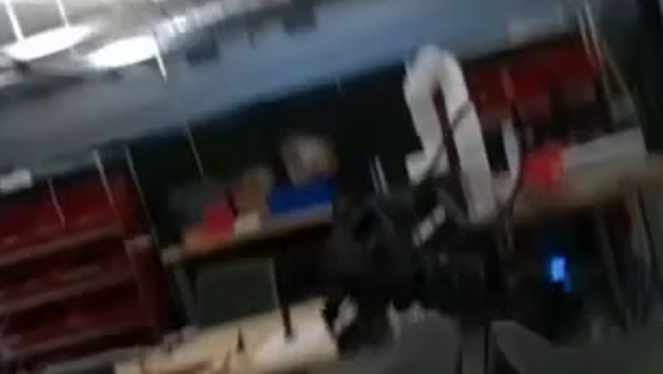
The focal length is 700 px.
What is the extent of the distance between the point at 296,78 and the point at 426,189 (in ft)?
13.29

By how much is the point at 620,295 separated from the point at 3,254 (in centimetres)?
360.0

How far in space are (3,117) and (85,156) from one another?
1.904 ft

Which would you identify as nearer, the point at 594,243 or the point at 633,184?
the point at 633,184

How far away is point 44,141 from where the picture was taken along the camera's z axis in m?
4.85

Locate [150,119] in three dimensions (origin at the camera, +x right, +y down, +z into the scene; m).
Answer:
(-1.164, -0.427, 4.784)

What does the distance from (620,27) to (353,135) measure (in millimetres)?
1898

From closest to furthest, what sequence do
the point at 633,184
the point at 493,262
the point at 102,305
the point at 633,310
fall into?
the point at 493,262
the point at 633,184
the point at 633,310
the point at 102,305

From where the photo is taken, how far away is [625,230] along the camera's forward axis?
3240 millimetres

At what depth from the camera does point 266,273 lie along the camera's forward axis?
305.9 centimetres

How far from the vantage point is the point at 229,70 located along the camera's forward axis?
4.71 meters

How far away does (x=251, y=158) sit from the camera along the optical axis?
471.6 centimetres

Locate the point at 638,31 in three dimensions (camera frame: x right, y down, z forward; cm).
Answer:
(202.6, -102.8, 447.6)

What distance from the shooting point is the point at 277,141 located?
15.416 feet

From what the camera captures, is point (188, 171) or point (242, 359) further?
point (188, 171)

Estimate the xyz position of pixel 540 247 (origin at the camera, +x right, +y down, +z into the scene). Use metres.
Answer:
(1.010, 0.290, 3.262)

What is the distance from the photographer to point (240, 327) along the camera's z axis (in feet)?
9.62

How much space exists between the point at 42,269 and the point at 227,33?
1862 millimetres

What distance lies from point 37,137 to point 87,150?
1.089 ft

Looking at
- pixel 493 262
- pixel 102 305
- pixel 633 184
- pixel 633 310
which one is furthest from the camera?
pixel 102 305

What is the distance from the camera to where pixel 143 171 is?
476.6 centimetres

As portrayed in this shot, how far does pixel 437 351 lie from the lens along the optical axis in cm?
9.0
